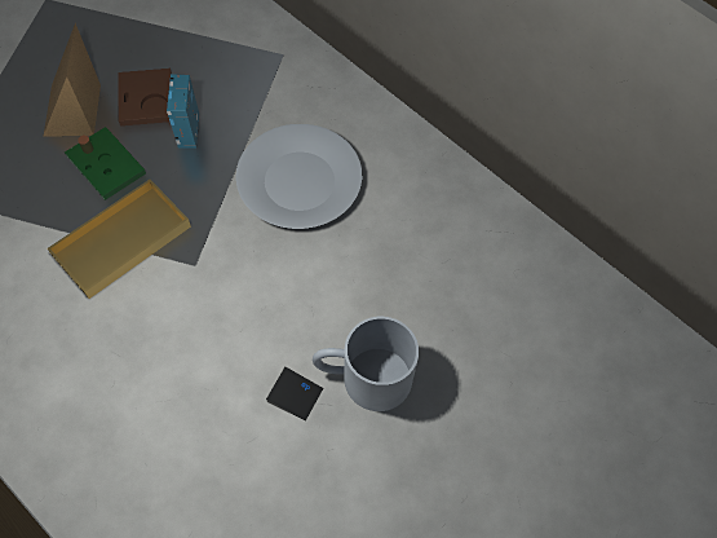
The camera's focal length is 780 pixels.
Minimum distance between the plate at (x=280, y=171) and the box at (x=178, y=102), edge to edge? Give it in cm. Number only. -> 6.8
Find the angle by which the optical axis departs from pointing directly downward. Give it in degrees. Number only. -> 29
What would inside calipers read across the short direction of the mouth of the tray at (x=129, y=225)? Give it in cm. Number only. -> 7.6
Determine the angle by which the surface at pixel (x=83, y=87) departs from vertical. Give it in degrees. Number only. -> 0
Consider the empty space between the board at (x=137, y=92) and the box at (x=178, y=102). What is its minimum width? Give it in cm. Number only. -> 1.0
